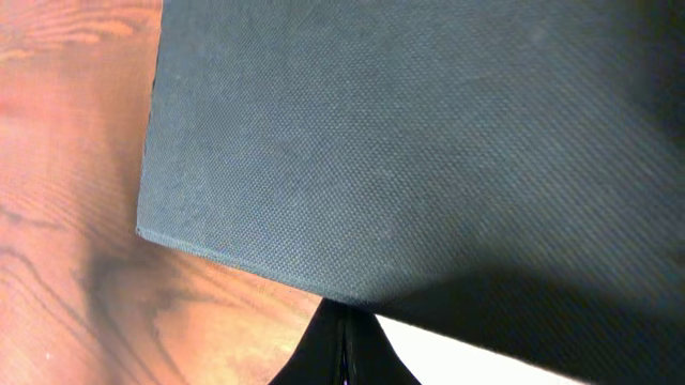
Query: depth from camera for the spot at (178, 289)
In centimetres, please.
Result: 23.2 centimetres
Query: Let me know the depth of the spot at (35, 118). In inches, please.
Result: 15.0 inches
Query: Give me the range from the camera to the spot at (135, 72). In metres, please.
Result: 0.277 metres
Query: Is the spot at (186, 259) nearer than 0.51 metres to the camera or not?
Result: yes
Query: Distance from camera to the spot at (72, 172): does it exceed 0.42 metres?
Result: no
